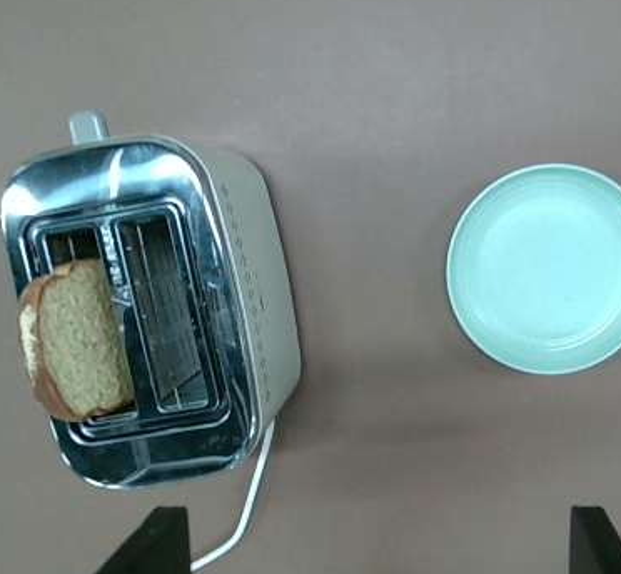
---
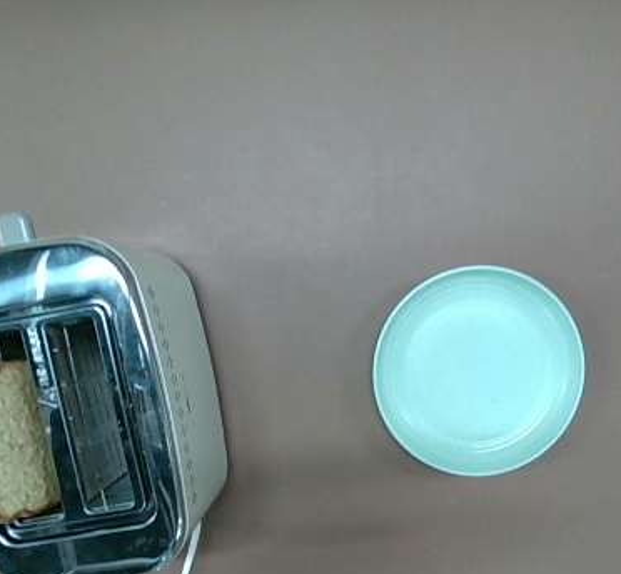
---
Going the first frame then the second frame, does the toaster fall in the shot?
yes
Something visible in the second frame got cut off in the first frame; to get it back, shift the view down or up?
up
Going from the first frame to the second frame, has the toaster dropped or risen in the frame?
dropped
